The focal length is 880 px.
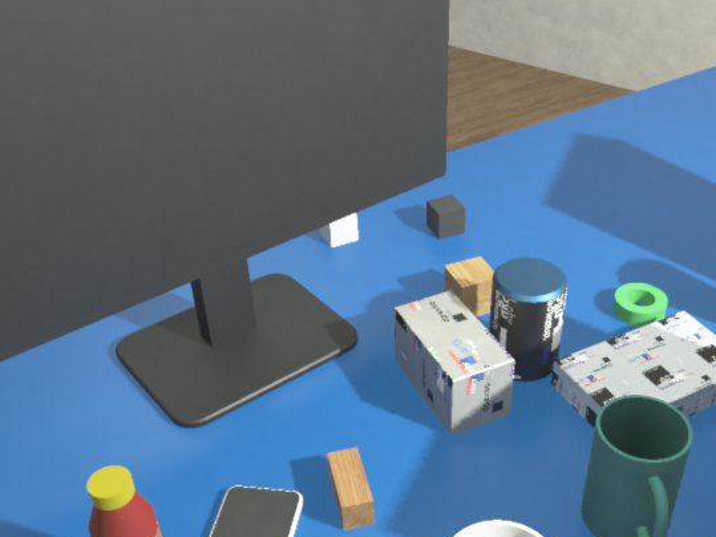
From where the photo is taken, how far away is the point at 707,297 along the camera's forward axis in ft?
3.282

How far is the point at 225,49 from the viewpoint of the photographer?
791 millimetres

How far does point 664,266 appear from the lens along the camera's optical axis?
1.054m

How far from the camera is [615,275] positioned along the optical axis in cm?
104.2

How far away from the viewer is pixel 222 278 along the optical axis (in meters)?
0.916

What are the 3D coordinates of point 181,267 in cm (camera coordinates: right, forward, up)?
(-16.9, 86.6, 0.0)

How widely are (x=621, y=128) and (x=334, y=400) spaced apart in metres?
0.730

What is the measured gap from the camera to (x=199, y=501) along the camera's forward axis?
0.788 m

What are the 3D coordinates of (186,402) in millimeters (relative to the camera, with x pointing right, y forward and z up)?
(-169, 881, -132)

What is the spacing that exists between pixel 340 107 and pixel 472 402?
321 mm

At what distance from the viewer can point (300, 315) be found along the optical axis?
3.242ft

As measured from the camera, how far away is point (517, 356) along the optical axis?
874 mm

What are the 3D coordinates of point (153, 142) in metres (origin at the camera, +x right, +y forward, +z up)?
(-0.177, 0.789, 0.108)

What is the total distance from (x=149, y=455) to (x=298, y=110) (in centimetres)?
35.6

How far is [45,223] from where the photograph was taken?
2.498ft
